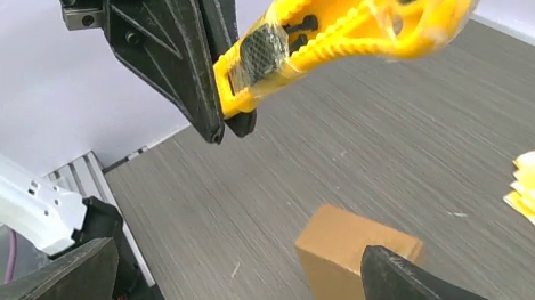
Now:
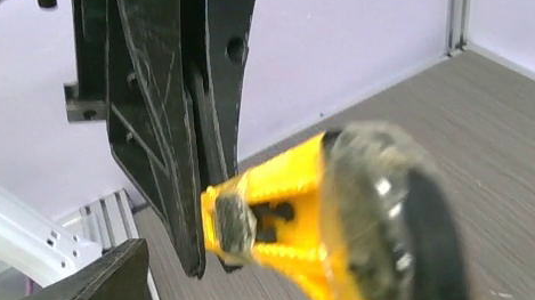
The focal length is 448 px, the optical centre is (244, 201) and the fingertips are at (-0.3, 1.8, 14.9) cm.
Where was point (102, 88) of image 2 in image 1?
out of view
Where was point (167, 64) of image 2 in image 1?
out of view
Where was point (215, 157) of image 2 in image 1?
[219, 31]
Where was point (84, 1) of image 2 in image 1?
out of view
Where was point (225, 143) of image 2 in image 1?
[226, 19]
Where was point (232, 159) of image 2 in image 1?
[234, 33]
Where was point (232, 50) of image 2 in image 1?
out of view
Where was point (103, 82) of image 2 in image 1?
out of view
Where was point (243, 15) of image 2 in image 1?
out of view
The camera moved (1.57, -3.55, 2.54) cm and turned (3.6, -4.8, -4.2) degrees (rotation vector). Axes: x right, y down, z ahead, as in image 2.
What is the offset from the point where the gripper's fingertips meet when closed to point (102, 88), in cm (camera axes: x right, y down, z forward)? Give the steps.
Match in image 1: out of view, so can't triangulate
Depth ~ 19.1 cm
Right of the camera = (x - centre x) * depth / focal length = (102 - 244) * 19.1 / 448 = -6.1 cm
Down from the camera = (y - centre y) * depth / focal length = (88 - 201) * 19.1 / 448 = -4.8 cm
Offset = (right, down, depth) - fingertips = (-6.1, -4.8, 19.1) - (-0.3, 1.8, 14.9) = (-5.8, -6.6, 4.2) cm
If I closed now, would that point be between the fingertips? no
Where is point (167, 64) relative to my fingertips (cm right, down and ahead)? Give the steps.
Match in image 1: out of view, so can't triangulate
Depth ~ 14.7 cm
Right of the camera = (x - centre x) * depth / focal length = (167 - 244) * 14.7 / 448 = -2.5 cm
Down from the camera = (y - centre y) * depth / focal length = (64 - 201) * 14.7 / 448 = -4.5 cm
Offset = (right, down, depth) - fingertips = (-2.5, -4.5, 14.7) - (-0.3, 1.8, 14.9) = (-2.2, -6.3, -0.2) cm
If I closed now, would that point be between the fingertips? no
